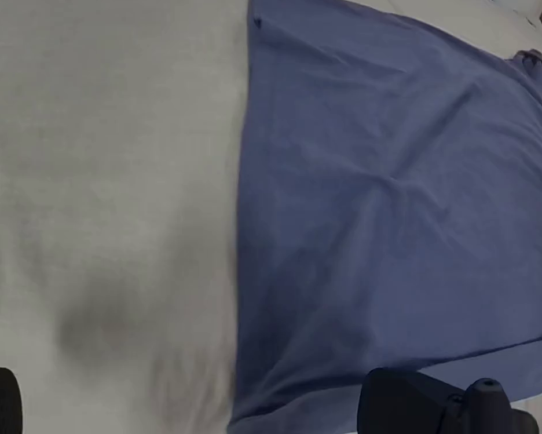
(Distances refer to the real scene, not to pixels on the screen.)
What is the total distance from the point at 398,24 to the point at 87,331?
48.6cm

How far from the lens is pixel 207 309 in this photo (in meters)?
0.163

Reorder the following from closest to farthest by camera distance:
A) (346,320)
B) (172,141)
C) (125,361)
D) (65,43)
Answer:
(125,361) → (346,320) → (172,141) → (65,43)

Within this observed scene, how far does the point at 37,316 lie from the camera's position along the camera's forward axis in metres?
0.136

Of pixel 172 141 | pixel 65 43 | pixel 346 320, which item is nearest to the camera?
pixel 346 320

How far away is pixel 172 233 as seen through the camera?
178 millimetres

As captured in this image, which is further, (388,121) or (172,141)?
(388,121)

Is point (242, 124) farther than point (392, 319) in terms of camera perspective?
Yes

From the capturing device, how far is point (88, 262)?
0.157 meters

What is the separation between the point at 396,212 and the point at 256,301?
115 millimetres

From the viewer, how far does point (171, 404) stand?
0.138 metres

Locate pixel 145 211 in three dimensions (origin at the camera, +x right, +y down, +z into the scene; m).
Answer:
(-0.072, -0.003, 0.180)

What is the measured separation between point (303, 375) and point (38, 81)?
0.973 feet

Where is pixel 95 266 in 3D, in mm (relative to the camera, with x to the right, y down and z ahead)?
(-93, 27, 157)

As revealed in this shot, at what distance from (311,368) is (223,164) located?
5.20 inches

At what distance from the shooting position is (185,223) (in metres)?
0.183

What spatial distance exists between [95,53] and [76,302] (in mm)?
230

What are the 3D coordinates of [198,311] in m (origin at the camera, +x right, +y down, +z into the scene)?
(-0.036, 0.049, 0.161)

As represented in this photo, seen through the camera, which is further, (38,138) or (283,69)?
(283,69)

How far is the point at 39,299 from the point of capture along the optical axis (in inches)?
5.52

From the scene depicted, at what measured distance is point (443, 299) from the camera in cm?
19.7

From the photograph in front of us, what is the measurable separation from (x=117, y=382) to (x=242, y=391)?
0.061 m

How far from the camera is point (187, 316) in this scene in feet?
0.520
